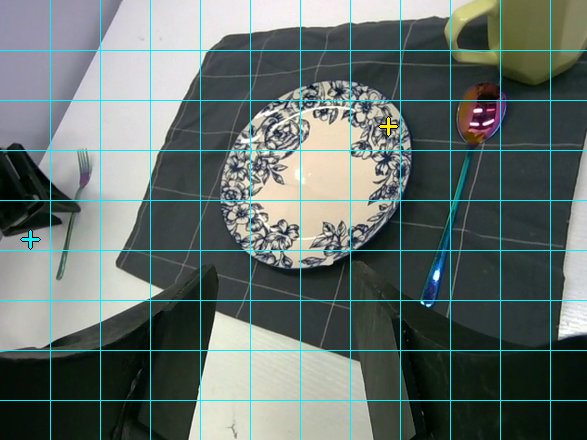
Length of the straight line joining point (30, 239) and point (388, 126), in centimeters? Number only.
58.9
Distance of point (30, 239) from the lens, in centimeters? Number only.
59.8
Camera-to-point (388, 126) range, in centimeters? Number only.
36.5
